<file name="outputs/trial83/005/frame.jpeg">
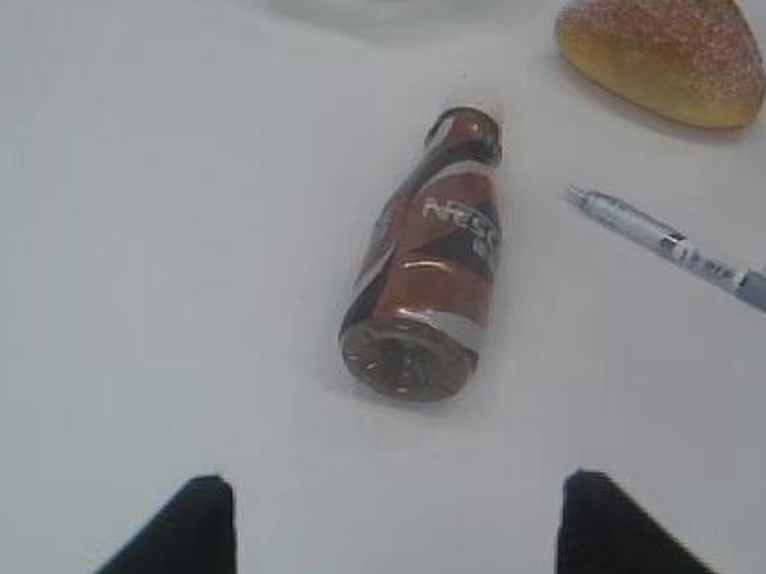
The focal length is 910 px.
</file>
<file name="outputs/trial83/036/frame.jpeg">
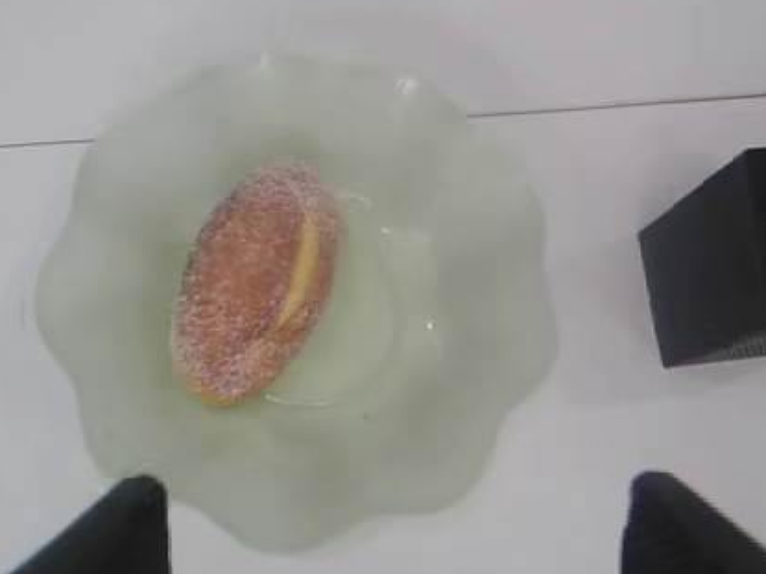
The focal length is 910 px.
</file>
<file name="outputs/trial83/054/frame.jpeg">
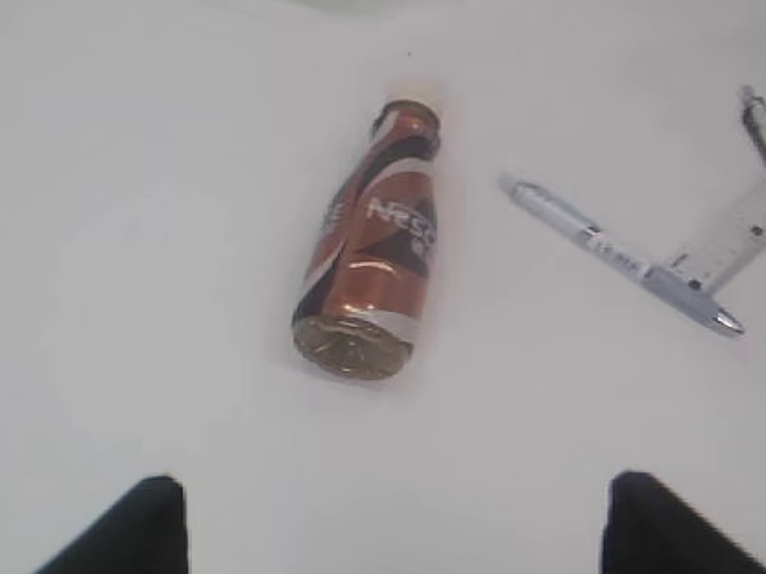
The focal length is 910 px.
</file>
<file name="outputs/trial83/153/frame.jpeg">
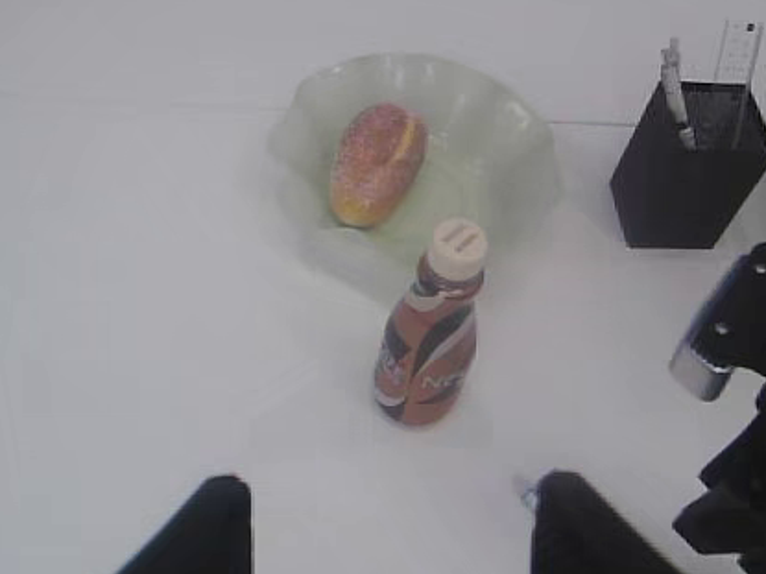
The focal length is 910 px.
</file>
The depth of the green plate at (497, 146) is 730 millimetres.
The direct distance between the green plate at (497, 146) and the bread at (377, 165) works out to 122 millimetres.
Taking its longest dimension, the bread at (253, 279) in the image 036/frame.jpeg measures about 120 millimetres.
